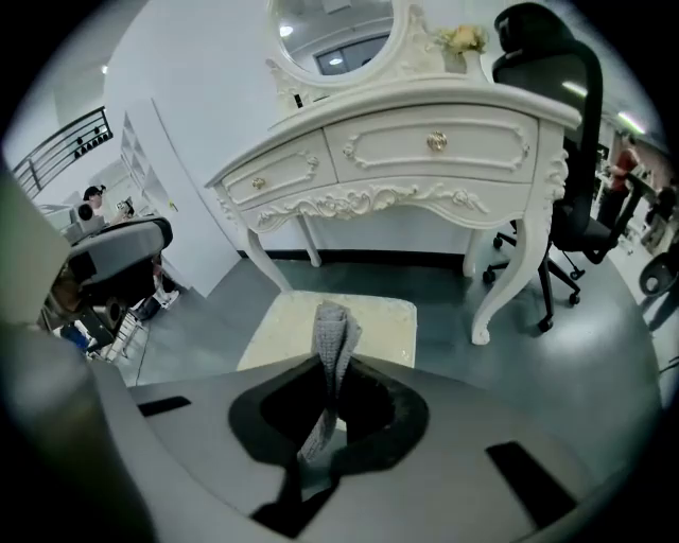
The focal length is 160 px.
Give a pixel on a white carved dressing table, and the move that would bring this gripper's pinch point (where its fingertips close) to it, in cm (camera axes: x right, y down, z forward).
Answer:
(424, 150), offset (15.7, -26.2, 10.3)

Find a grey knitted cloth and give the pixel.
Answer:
(332, 332)

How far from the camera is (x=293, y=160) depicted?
0.32 m

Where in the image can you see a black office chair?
(579, 178)

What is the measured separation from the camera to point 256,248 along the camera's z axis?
633 mm

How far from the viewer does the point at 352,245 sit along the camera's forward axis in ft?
3.23

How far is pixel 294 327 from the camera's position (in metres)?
0.32

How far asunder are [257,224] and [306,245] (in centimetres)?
51.0

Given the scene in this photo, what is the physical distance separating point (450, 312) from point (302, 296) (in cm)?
68.1

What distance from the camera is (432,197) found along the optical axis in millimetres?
262

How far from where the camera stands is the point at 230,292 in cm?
124.1

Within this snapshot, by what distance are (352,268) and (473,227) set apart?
0.80 m

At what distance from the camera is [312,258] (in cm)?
107.2

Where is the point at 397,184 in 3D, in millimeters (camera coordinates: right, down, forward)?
(120, -175, 277)

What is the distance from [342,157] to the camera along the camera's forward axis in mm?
283

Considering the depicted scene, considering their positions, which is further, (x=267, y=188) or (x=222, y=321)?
(x=222, y=321)

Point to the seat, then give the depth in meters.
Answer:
(378, 318), 0.284 meters

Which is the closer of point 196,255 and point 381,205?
point 381,205

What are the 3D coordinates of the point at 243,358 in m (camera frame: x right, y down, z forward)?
(-0.202, 0.188, 0.299)

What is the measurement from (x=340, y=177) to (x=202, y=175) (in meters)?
1.38
